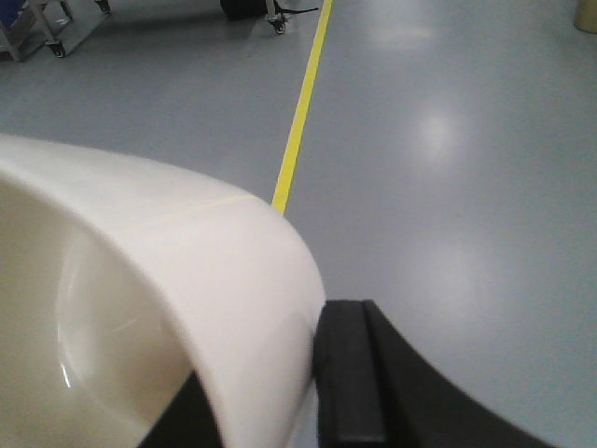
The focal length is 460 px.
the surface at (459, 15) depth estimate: 246 centimetres
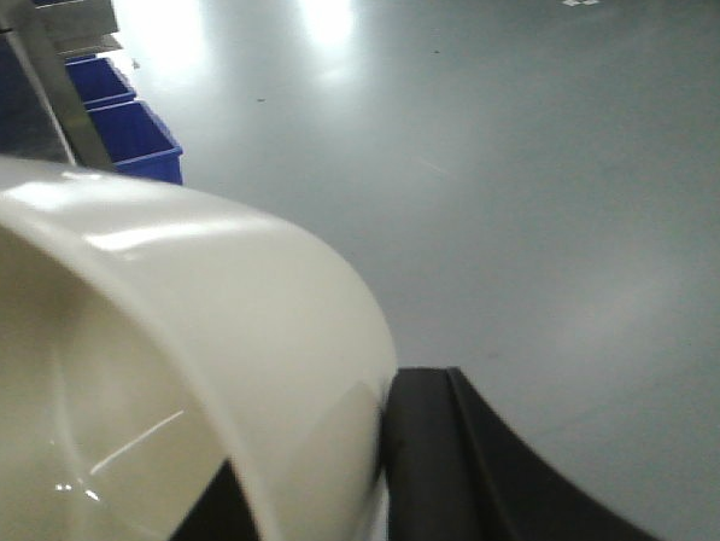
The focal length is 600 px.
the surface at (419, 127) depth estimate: 188 centimetres
